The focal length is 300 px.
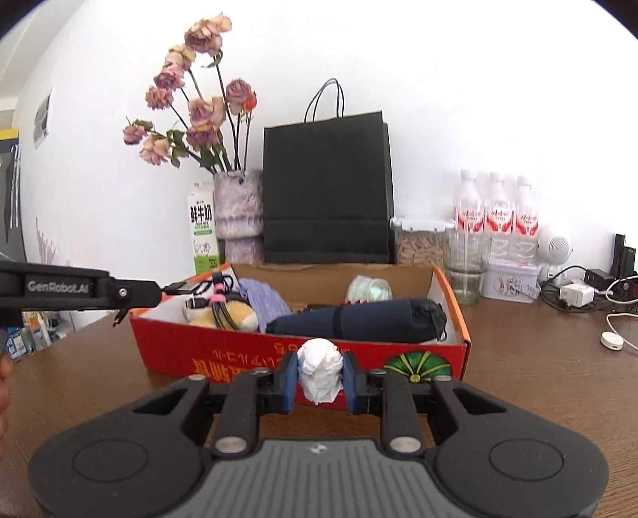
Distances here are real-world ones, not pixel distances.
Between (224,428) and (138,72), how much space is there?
1233mm

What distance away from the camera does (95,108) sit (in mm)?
831

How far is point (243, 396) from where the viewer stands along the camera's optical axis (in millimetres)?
77

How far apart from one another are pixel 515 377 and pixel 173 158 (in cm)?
72.2

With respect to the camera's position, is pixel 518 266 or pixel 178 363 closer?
pixel 178 363

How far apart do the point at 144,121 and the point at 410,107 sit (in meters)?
0.628

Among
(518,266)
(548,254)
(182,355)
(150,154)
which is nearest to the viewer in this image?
(182,355)

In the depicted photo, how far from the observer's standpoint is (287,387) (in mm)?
95

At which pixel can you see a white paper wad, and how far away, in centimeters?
[319, 375], 12.8 centimeters

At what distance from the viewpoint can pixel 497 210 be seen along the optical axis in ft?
1.602

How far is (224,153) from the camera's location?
557mm

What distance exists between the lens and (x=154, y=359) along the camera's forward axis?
0.929 ft

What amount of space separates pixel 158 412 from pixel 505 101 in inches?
28.47

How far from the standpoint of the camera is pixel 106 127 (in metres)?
0.833

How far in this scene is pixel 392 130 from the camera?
0.557 m

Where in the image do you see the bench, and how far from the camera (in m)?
(538, 359), 0.271 m

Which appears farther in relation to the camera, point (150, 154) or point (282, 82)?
point (282, 82)

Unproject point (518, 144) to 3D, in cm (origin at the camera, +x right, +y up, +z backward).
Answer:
(41.9, 30.3, -46.7)

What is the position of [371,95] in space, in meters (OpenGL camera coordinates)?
(0.112, 0.421, -0.544)
